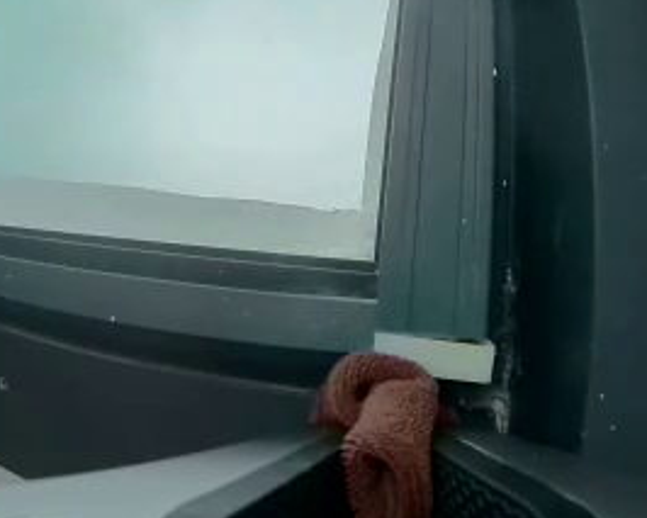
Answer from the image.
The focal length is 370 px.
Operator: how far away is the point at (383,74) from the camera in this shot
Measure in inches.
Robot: 7.7 inches, roughly.
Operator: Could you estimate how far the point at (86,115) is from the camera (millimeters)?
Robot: It's about 224 millimeters away.
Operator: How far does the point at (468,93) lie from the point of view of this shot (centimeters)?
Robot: I'd estimate 9.6 centimeters.
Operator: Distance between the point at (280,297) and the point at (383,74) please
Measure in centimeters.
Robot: Around 15.3 centimeters, point to point.
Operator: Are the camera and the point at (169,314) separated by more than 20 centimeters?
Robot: no
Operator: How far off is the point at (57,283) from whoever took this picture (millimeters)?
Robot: Close to 122 millimeters.
